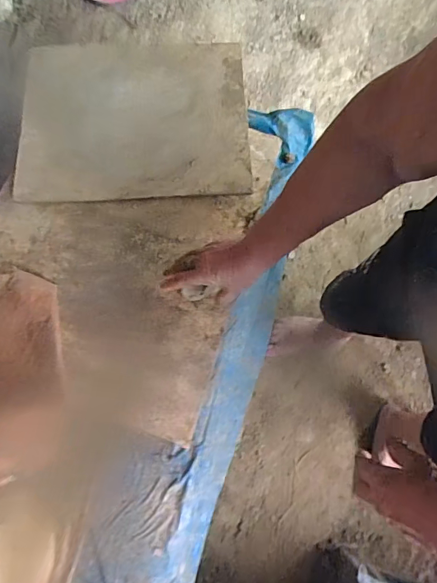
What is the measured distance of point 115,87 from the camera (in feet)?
2.215

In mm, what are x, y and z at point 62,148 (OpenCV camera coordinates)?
(-249, -231, 647)

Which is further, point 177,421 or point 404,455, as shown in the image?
point 177,421

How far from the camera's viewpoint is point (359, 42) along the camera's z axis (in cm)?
114.0

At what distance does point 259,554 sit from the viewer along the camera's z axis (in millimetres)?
985

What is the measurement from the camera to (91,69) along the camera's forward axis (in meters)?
0.679

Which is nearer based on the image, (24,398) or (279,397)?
(24,398)

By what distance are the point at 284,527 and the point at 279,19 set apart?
1358 millimetres

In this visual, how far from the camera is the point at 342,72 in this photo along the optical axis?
1140mm

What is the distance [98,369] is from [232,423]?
0.289 metres

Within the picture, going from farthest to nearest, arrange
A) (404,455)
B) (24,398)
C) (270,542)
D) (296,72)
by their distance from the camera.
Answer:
(296,72) > (270,542) > (24,398) > (404,455)

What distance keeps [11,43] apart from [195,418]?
1278 mm

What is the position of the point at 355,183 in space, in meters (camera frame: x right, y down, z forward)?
(0.124, -0.098, 0.362)

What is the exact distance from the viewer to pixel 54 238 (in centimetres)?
62.6

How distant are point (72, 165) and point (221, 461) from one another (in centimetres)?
54.7

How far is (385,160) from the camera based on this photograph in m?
0.335

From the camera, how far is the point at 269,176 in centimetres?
64.8

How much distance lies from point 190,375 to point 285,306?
53.0 cm

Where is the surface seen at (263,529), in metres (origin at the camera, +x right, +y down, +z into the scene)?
(0.104, 0.526, 0.991)

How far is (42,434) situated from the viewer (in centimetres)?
53.1

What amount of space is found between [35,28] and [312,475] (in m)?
1.449

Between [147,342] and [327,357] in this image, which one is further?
[327,357]

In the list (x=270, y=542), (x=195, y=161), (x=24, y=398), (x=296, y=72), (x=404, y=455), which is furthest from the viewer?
(x=296, y=72)
